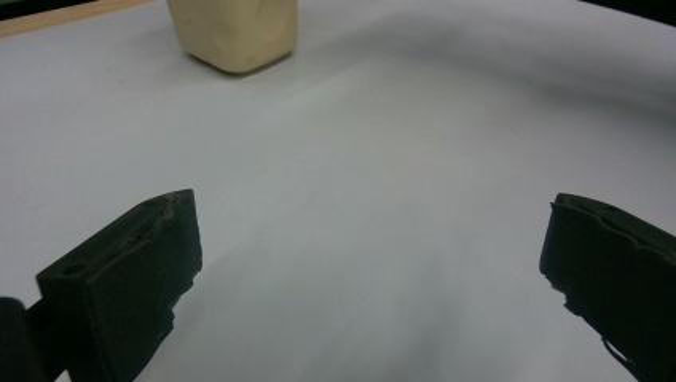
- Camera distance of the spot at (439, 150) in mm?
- 234 millimeters
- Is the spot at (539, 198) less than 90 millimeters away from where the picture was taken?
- No
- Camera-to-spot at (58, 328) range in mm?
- 55 millimeters
